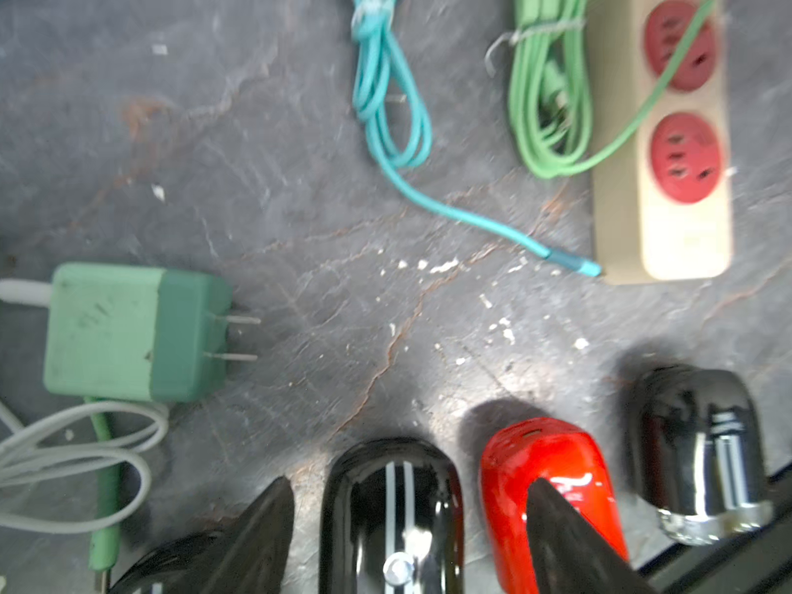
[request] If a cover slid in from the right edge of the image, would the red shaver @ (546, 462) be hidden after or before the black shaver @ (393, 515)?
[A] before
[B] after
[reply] A
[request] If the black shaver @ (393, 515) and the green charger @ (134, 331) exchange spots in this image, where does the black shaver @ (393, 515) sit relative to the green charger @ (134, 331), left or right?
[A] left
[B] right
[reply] A
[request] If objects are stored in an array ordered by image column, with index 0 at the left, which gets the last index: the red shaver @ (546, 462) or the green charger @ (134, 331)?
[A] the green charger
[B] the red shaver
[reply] B
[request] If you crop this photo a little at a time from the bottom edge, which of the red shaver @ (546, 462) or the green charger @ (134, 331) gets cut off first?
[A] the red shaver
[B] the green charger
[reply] A
